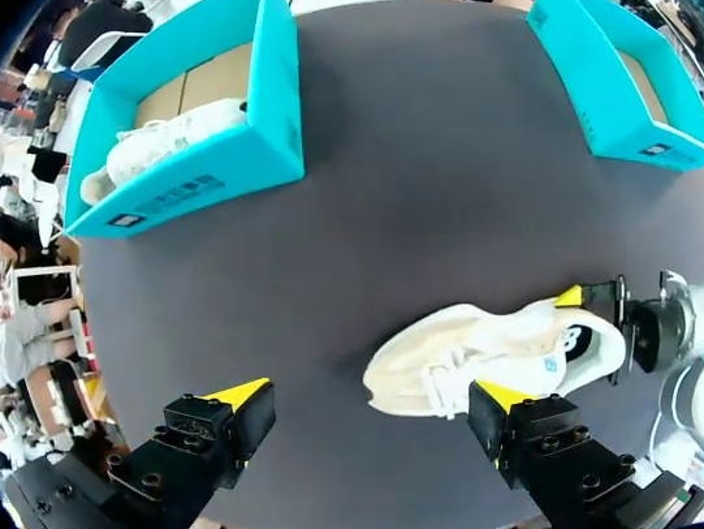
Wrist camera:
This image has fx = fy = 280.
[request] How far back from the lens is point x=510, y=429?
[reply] 0.06 meters
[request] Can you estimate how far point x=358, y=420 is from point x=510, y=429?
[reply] 0.29 meters
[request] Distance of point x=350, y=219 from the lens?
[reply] 0.31 meters
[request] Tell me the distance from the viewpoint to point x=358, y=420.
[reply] 0.31 meters
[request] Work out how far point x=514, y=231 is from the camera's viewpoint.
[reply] 0.29 meters
